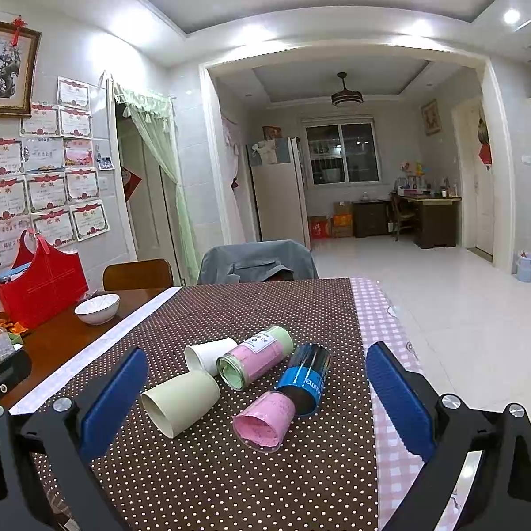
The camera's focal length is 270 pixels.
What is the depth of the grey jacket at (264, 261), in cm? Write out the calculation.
Real size ≈ 49.4 cm
Edges: (201, 264), (312, 259)
Apparent size = √((312 − 201)² + (264 − 259)²) = 111 px
Depth = focal length × real size / apparent size = 270 × 49.4 / 111 = 120.2 cm
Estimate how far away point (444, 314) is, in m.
1.776
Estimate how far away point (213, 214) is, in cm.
257.3
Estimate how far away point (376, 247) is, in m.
3.863
